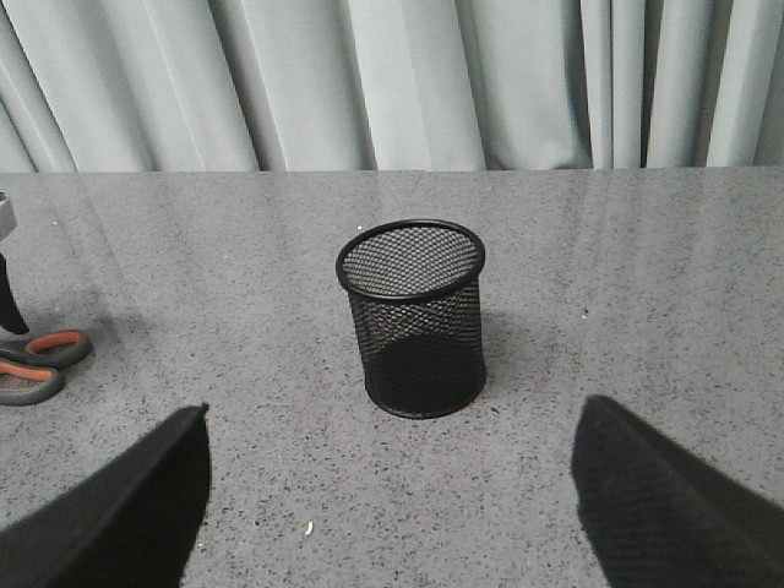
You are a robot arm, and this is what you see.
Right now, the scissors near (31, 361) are 43.0 cm from the gripper tips.
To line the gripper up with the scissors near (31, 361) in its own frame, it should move 26.7 cm left and 14.3 cm down.
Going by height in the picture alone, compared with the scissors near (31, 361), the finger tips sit lower.
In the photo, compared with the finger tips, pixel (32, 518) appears lower.
